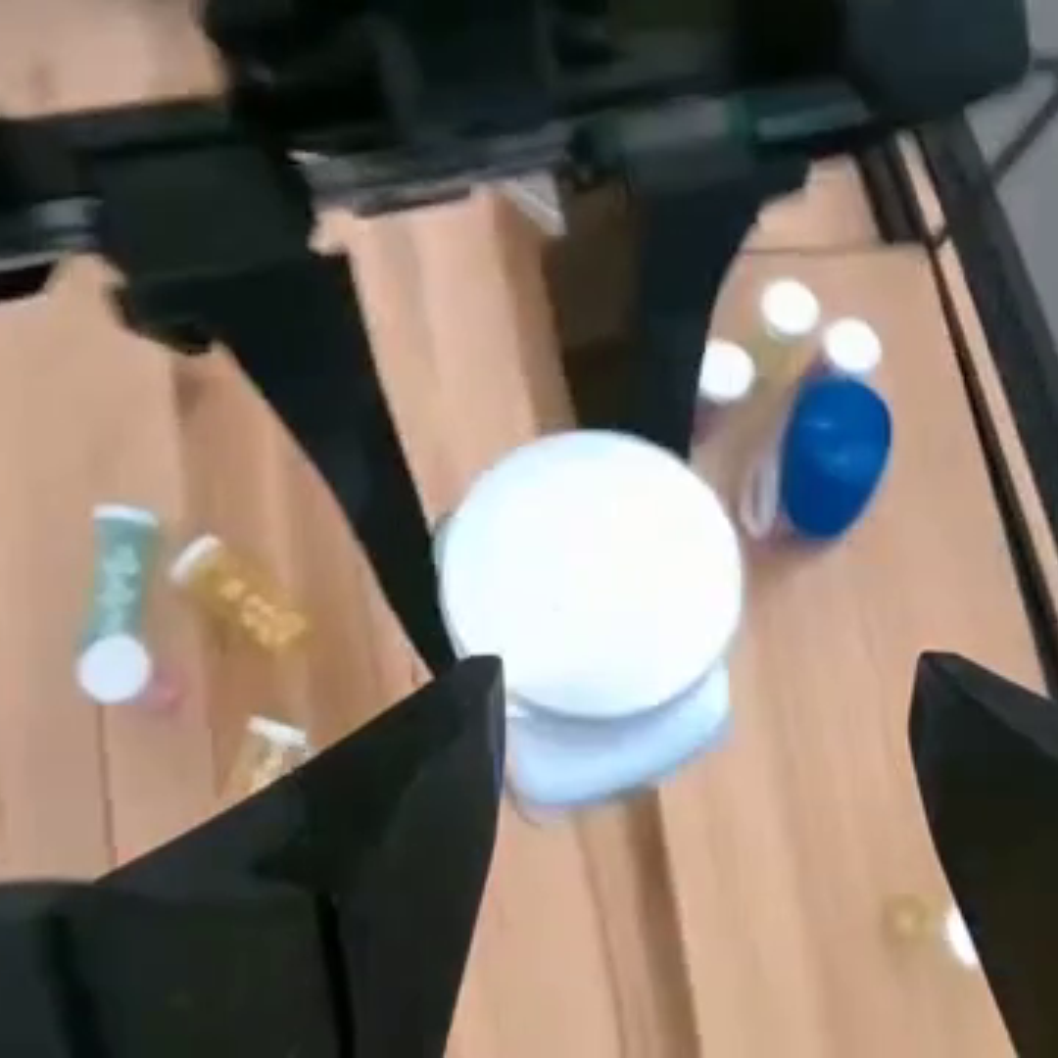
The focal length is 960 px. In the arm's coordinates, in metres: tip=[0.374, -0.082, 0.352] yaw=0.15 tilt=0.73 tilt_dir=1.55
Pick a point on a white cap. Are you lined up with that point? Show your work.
White cap: at (589, 574)
Spot straight below the gripper: (689, 711)
Offset right in the picture ≈ -0.013 m
Offset up in the picture ≈ 0.017 m
Picture right, in the arm's axes = (cos(yaw), sin(yaw)) = (cos(0.15), sin(0.15)) = (0.989, 0.149)
Picture up, in the arm's axes = (-sin(yaw), cos(yaw)) = (-0.149, 0.989)
Move = offset right * picture right + offset up * picture up = -0.013 * (0.989, 0.149) + 0.017 * (-0.149, 0.989) = (-0.015, 0.015) m
Goal = tip + move = (0.374, -0.082) + (-0.015, 0.015) = (0.359, -0.067) m
Distance to move = sqrt((-0.015)^2 + 0.015^2) = 0.021 m
Lined up (within 0.02 m)? 0.021 >= 0.02, so no
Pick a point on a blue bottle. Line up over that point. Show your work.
Blue bottle: at (836, 456)
Spot straight below the gripper: (689, 711)
Offset right in the picture ≈ 0.107 m
Offset up in the picture ≈ 0.137 m
Picture right, in the arm's axes = (cos(yaw), sin(yaw)) = (cos(0.15), sin(0.15)) = (0.989, 0.149)
Picture up, in the arm's axes = (-sin(yaw), cos(yaw)) = (-0.149, 0.989)
Move = offset right * picture right + offset up * picture up = 0.107 * (0.989, 0.149) + 0.137 * (-0.149, 0.989) = (0.085, 0.151) m
Goal = tip + move = (0.374, -0.082) + (0.085, 0.151) = (0.459, 0.069) m
Distance to move = sqrt(0.085^2 + 0.151^2) = 0.173 m
Lined up before moving (within 0.02 m)? 0.173 >= 0.02, so no
